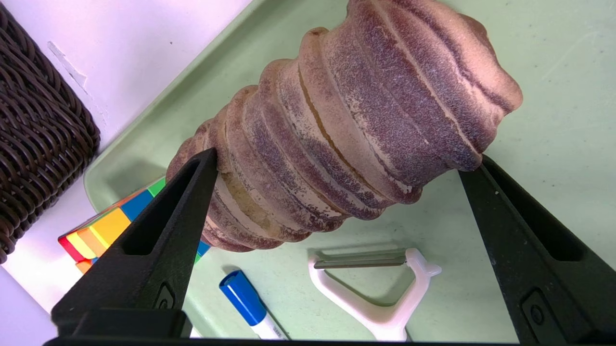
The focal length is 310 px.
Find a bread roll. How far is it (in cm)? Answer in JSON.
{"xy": [346, 120], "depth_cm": 8.2}
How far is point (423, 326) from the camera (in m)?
0.173
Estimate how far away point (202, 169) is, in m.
0.101
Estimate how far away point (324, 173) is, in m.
0.092
